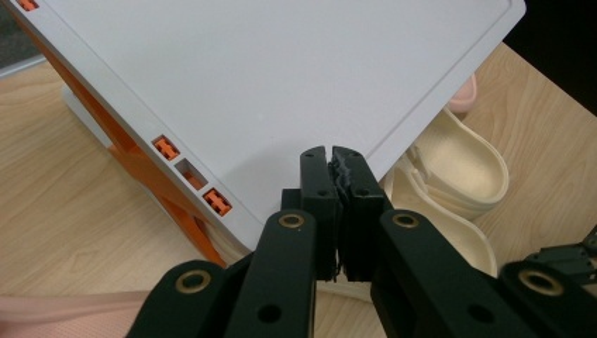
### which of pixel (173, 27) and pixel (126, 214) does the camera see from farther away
pixel (126, 214)

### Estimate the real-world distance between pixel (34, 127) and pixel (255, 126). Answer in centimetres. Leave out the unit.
26.3

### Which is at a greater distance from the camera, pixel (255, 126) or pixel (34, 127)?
pixel (34, 127)

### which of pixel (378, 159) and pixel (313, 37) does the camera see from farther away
pixel (313, 37)

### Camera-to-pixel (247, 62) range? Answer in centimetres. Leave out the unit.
13.5

